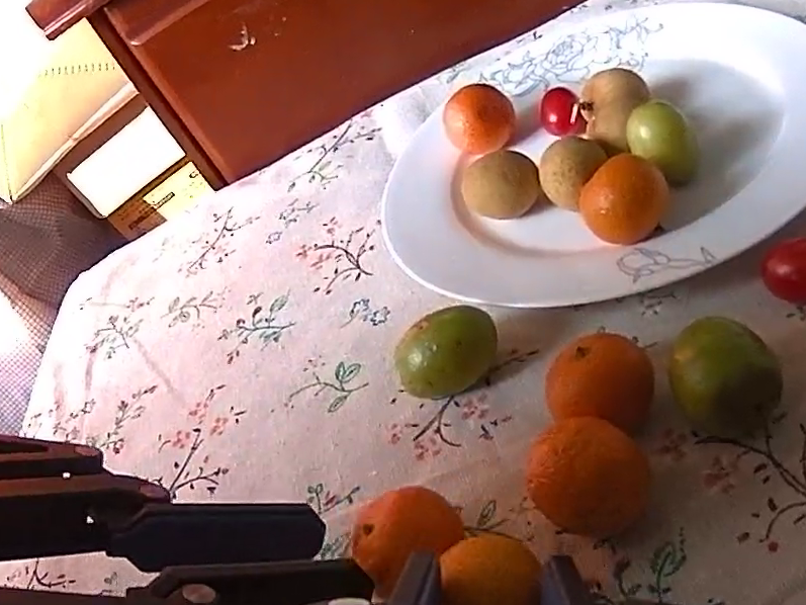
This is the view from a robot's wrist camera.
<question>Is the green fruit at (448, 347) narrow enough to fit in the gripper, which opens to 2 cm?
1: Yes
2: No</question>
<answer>2: No</answer>
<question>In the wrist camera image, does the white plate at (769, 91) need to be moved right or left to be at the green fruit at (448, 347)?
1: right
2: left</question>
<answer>2: left</answer>
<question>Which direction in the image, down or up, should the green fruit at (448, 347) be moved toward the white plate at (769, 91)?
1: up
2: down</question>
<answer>1: up</answer>
